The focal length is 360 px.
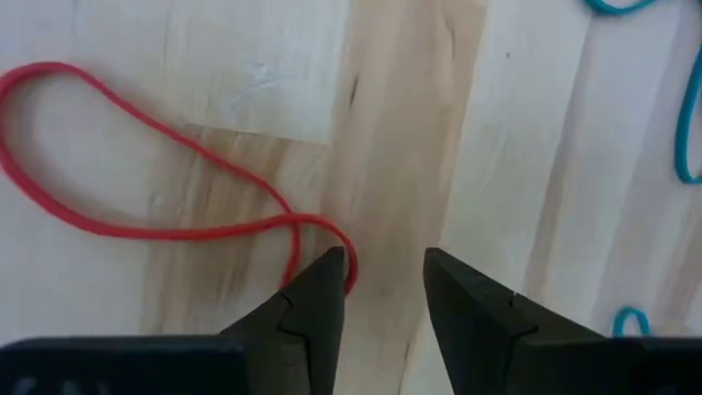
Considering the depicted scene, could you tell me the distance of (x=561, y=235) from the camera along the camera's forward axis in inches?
5.52

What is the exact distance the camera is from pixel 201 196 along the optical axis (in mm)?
90

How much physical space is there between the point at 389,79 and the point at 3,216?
0.321 feet

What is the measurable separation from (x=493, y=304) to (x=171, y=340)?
5.7 cm

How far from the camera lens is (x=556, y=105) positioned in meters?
0.125

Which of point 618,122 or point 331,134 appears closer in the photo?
point 331,134

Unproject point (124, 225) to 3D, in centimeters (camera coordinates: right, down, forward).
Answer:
(-5.6, 0.6, 8.6)

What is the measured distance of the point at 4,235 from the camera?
0.078 metres

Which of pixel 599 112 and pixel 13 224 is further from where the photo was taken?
pixel 599 112

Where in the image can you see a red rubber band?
[122,177]

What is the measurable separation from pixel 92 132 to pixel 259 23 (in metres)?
0.046

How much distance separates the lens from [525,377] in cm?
5.5

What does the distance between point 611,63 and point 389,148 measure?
0.094 metres

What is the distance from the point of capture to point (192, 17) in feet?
0.266

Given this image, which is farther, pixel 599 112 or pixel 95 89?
pixel 599 112

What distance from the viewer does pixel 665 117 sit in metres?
0.146

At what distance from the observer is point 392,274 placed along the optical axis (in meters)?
0.116

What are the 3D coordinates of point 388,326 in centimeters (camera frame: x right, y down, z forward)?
(1.2, 4.3, 12.1)
